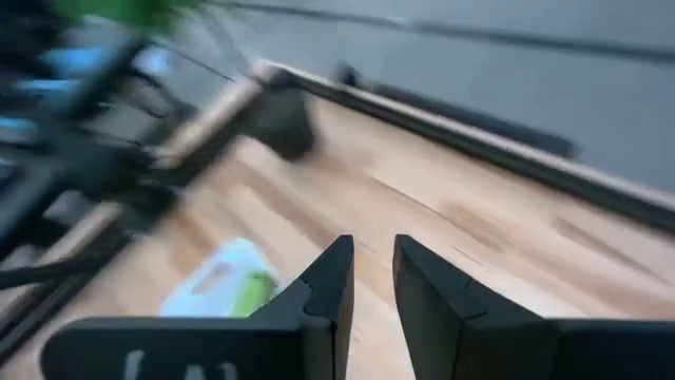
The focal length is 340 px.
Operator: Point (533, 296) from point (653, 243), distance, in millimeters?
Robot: 125 millimeters
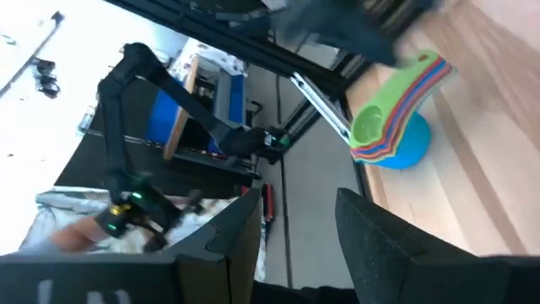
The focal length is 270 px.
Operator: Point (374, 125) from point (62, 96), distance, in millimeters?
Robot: 3986 millimeters
